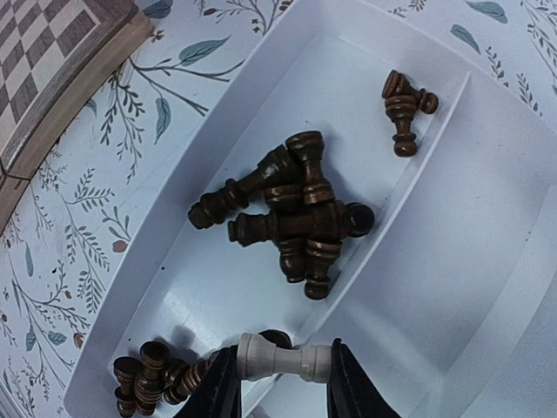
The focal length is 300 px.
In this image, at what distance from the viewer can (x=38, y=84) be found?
14.4 centimetres

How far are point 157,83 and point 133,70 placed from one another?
25 millimetres

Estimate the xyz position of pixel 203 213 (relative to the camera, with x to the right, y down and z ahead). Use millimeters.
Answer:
(-34, 3, 130)

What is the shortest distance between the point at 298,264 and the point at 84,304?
0.14 metres

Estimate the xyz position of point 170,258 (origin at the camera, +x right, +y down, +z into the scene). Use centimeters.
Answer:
(-5.7, 2.6, 14.5)

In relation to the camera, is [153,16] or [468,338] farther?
[153,16]

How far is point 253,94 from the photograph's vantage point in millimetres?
129

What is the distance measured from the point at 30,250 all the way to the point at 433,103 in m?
0.27

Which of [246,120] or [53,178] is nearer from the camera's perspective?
[246,120]

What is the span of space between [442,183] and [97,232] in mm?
191

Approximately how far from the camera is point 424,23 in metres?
0.14

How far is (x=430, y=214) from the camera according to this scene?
127 millimetres

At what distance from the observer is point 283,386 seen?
132 mm

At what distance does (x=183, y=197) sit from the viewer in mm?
128

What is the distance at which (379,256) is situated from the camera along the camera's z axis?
5.11 inches

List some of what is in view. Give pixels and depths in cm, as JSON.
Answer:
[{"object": "white tray", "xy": [487, 218], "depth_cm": 12.2}, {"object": "pale cream chessman", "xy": [283, 357], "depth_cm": 8.7}]

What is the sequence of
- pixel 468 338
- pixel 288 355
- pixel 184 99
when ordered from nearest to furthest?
pixel 288 355, pixel 468 338, pixel 184 99

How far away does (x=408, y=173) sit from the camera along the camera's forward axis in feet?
0.38
